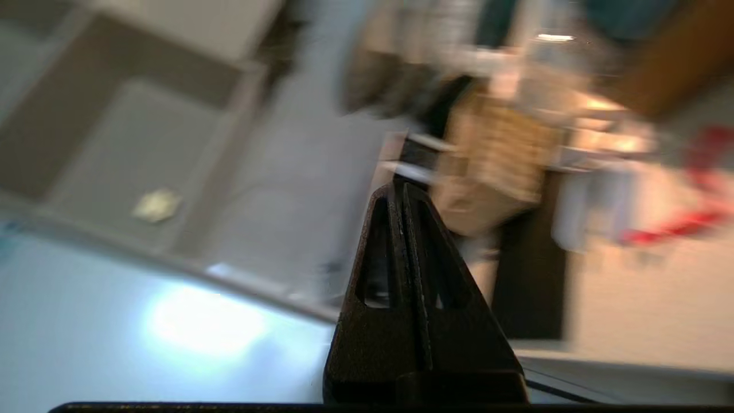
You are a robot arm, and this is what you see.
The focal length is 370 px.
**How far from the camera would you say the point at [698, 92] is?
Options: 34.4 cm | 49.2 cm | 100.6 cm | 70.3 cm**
49.2 cm

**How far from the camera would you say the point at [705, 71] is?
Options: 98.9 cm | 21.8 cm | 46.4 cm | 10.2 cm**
46.4 cm

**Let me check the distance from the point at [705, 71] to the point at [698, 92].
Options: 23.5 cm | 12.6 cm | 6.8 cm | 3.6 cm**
3.6 cm

